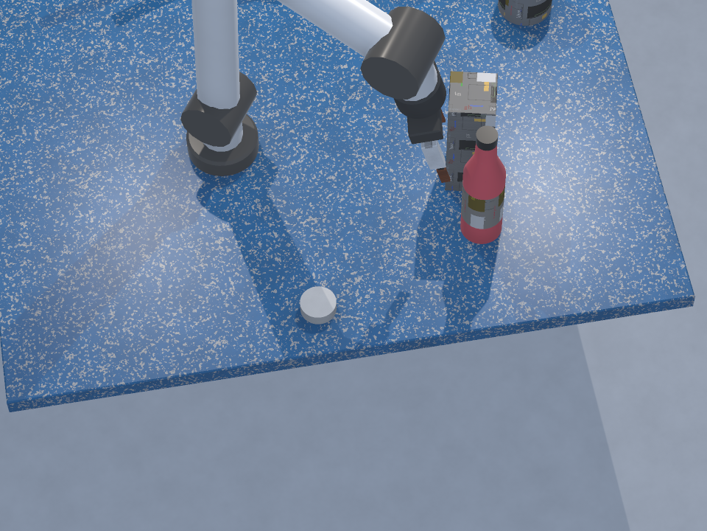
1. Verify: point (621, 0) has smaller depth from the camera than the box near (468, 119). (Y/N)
N
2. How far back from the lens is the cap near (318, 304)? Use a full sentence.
The image puts the cap near (318, 304) at a depth of 3.23 metres.
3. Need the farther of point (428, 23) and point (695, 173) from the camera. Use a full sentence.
Of point (428, 23) and point (695, 173), the more distant from the viewpoint is point (695, 173).
